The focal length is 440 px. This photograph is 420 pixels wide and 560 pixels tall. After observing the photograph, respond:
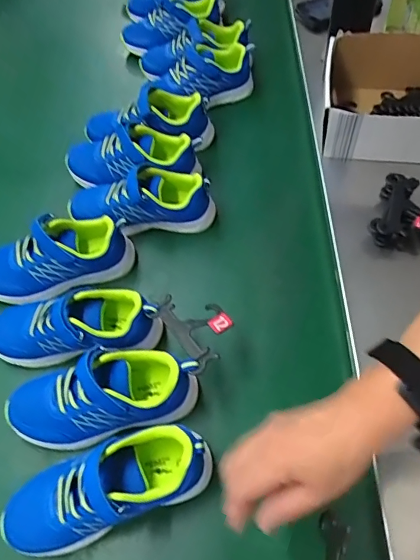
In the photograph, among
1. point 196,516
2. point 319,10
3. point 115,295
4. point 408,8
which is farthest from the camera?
point 319,10

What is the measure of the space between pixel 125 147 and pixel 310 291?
0.338m

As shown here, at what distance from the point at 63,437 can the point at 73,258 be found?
0.700ft

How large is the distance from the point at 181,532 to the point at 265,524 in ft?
0.515

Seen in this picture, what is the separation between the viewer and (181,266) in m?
0.610

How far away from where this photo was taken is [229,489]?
1.065 feet

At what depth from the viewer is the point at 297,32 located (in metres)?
0.892

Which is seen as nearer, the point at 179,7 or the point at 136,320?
the point at 136,320

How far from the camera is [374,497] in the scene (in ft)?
1.390

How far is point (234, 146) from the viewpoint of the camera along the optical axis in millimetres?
735

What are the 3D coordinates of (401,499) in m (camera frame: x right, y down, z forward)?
(0.262, 0.299, 0.596)

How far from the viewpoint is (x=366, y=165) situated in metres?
0.656

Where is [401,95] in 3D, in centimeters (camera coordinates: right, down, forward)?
(31.6, -30.4, 72.0)

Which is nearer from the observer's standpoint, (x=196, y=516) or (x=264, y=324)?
(x=196, y=516)

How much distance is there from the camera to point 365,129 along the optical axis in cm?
59.3

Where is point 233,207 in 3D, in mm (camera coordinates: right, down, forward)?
(36, -111, 672)

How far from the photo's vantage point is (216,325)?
0.482m

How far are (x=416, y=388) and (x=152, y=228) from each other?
0.428m

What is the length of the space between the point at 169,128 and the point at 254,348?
14.28 inches

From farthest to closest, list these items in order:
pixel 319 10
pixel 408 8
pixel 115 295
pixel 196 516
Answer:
pixel 319 10
pixel 408 8
pixel 115 295
pixel 196 516

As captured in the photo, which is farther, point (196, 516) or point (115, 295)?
point (115, 295)

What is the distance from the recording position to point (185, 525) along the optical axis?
44.5 centimetres

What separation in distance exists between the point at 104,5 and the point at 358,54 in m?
0.656
